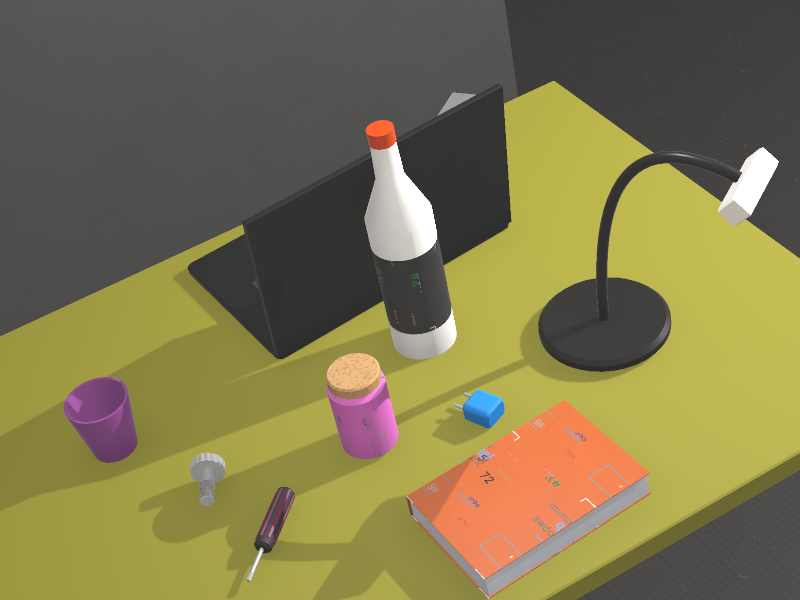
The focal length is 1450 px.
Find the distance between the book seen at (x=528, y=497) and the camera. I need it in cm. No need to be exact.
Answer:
Roughly 147 cm.
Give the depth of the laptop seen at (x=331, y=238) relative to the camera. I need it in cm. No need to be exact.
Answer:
About 166 cm.
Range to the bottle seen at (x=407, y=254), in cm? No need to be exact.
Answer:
Close to 159 cm.
